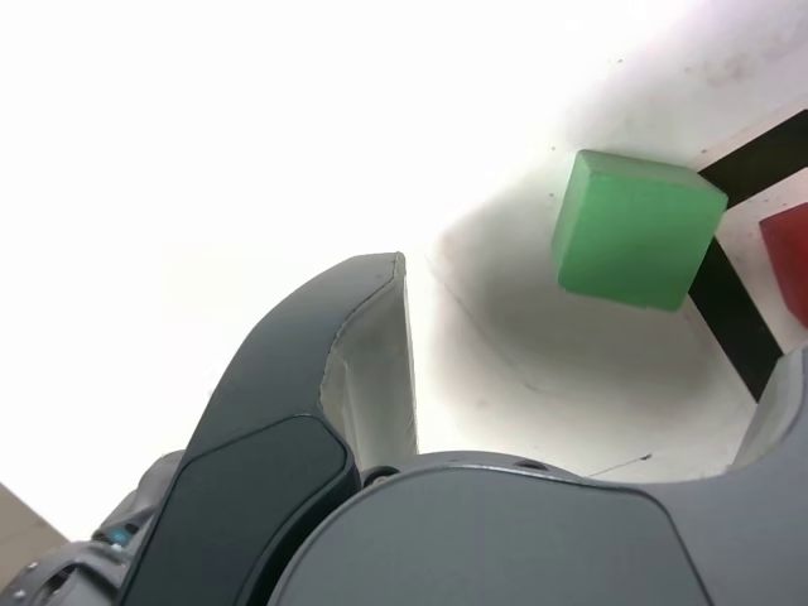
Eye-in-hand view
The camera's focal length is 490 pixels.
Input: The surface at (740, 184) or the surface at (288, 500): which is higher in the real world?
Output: surface at (288, 500)
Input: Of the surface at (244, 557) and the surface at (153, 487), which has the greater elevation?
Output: surface at (244, 557)
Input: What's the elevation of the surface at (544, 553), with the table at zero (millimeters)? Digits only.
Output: 160
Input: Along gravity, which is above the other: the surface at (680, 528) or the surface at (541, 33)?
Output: surface at (680, 528)
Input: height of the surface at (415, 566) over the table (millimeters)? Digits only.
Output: 164
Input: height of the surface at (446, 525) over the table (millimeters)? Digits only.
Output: 159
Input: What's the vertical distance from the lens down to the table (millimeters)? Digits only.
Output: 197
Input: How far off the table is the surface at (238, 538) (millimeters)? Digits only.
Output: 161
